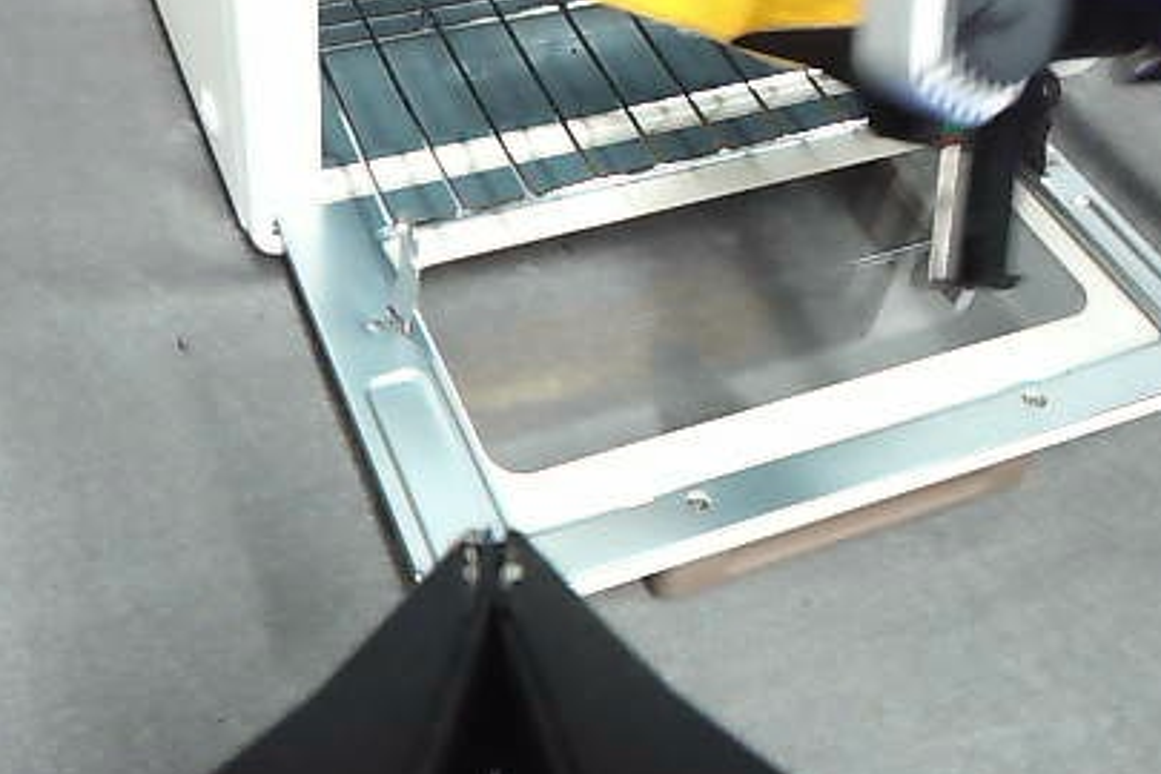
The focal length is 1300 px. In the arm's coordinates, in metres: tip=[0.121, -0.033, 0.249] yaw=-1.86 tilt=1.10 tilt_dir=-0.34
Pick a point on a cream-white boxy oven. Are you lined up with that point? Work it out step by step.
Cream-white boxy oven: pixel (606, 253)
Going straight down, the gripper lands: below the image
Error right in the image ≈ 0.065 m
Error up in the image ≈ 0.290 m
Image right, in the arm's axes = (cos(yaw), sin(yaw)) = (cos(-1.86), sin(-1.86)) = (-0.285, -0.958)
Image up, in the arm's axes = (-sin(yaw), cos(yaw)) = (0.958, -0.285)
Move = error right · image right + error up · image up = 0.065 · (-0.285, -0.958) + 0.290 · (0.958, -0.285) = (0.259, -0.145) m
New position = tip + move = (0.121, -0.033) + (0.259, -0.145) = (0.380, -0.178) m
Length of the move = √(0.259² + (-0.145)²) = 0.297 m
Lined up (within 0.02 m)? 0.297 ≥ 0.02, so no
